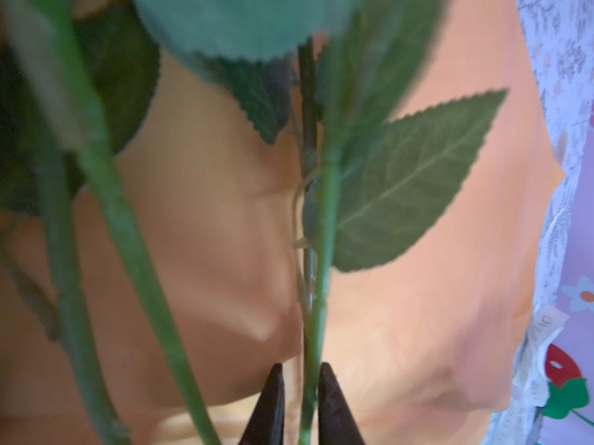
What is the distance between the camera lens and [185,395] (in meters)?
0.081

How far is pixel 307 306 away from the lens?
0.329ft

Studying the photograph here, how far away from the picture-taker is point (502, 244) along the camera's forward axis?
0.221m

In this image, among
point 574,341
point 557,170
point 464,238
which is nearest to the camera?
point 464,238

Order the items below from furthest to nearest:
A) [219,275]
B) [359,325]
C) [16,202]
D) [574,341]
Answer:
[574,341] > [359,325] > [219,275] > [16,202]

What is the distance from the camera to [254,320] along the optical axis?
0.092 meters

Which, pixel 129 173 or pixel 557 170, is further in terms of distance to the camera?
pixel 557 170

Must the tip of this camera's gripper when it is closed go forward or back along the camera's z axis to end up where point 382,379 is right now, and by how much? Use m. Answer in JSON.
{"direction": "forward", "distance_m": 0.050}

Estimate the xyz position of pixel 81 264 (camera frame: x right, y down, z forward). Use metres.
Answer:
(-0.053, 0.010, 0.062)

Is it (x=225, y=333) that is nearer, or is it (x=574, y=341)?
(x=225, y=333)

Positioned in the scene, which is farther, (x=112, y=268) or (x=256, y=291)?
(x=256, y=291)

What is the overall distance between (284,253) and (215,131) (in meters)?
0.046

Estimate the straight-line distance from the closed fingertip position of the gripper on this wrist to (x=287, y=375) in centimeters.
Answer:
1.4

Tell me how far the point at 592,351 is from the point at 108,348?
26.74 inches

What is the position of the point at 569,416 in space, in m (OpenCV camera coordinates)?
(0.519, 0.344, 0.446)

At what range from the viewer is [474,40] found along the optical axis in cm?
14.9

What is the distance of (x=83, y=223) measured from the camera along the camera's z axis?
0.203 ft

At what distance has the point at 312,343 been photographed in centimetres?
9.9

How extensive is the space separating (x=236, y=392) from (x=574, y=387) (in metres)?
0.673

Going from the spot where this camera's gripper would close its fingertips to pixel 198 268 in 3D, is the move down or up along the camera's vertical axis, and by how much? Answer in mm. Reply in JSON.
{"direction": "up", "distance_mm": 41}

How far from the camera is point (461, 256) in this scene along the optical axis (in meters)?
0.176

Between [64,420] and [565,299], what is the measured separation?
25.83 inches

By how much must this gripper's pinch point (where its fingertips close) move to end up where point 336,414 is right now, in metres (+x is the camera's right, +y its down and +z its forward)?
(0.010, -0.005, -0.026)

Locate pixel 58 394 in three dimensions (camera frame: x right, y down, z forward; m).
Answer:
(-0.061, 0.041, 0.063)

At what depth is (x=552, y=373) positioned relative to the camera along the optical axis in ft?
1.501

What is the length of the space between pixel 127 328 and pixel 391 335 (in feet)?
0.423

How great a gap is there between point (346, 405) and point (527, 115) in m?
0.267
